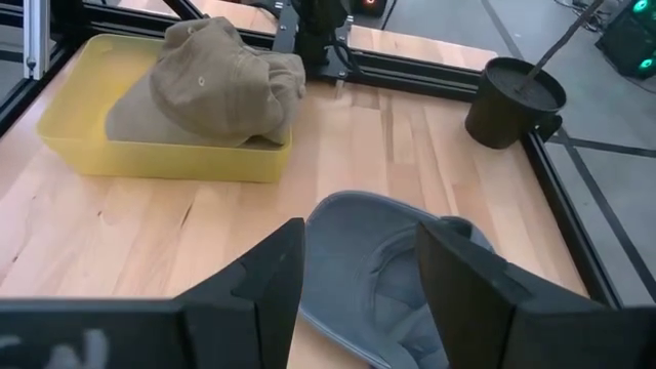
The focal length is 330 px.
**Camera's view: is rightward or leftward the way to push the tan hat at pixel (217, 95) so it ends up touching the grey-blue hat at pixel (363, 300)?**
Rightward

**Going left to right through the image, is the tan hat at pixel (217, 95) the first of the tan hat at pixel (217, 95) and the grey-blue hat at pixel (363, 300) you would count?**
Yes

